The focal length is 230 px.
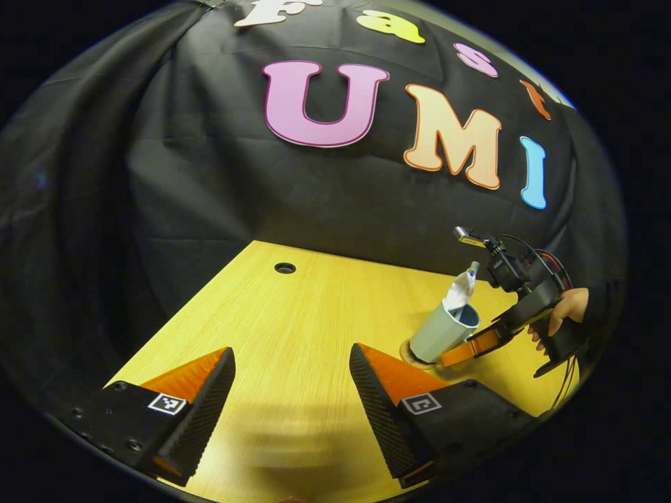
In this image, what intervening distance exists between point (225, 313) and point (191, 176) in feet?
1.362

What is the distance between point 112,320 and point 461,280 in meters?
0.857

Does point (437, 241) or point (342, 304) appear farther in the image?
point (437, 241)

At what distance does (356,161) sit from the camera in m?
0.510

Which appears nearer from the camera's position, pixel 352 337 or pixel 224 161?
pixel 352 337

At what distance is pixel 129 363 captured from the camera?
0.159 metres

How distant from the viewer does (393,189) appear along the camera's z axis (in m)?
0.551

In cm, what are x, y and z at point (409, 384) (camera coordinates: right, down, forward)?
(4.2, 7.6, 9.1)

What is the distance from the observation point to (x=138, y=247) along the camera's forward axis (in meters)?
0.486

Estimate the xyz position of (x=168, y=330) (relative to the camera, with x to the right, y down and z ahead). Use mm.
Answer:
(-242, 135, 244)

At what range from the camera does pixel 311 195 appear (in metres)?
0.546

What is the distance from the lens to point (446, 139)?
1.588 feet

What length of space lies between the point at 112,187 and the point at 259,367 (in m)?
0.625

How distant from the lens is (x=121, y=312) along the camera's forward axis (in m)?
0.422

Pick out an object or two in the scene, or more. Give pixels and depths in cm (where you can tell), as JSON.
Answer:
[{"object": "round brownish coaster", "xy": [410, 358], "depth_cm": 31.6}, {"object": "toothbrush", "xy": [473, 265]}]

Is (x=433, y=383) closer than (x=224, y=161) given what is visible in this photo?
Yes

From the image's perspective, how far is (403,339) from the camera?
36.3cm

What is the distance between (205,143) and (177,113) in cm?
14.5
